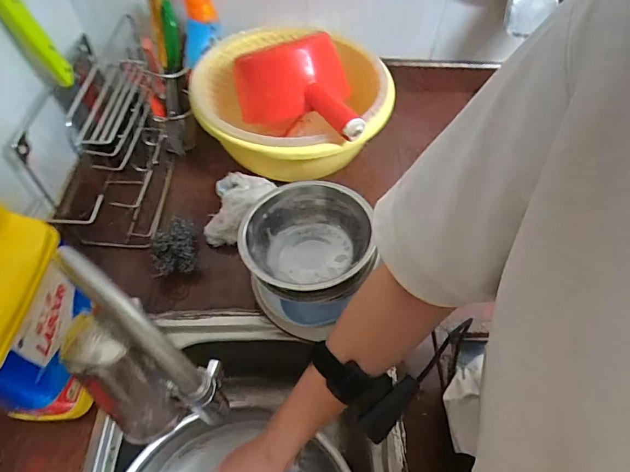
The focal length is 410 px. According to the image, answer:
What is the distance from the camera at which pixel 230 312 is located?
0.56 meters

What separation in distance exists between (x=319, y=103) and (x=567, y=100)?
428mm

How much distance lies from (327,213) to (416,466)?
1.018 feet

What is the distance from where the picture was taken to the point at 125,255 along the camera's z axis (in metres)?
0.63

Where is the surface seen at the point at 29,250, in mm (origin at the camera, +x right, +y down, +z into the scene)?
(-256, 13, 367)

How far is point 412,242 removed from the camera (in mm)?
324

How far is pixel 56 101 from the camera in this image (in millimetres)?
566

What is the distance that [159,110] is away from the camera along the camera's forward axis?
2.164 ft

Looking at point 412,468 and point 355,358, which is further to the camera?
point 412,468

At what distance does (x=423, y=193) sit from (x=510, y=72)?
0.10 m

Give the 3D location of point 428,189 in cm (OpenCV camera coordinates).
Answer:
(8.5, -3.5, 30.7)

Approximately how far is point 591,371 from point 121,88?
21.22 inches

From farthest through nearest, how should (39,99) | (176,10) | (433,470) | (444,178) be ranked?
(176,10) > (39,99) > (433,470) > (444,178)

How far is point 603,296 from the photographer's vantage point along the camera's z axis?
214 millimetres

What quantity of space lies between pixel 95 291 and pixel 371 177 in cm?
54.5

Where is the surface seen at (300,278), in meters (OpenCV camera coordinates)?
(-0.017, 0.051, 0.489)

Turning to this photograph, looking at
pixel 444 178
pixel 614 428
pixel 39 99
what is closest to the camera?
pixel 614 428

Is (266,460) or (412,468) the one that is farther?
(412,468)

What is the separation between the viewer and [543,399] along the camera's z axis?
27.1 cm

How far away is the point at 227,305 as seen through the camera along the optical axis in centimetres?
57.6

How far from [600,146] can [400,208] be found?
156 mm

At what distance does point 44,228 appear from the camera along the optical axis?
1.262ft
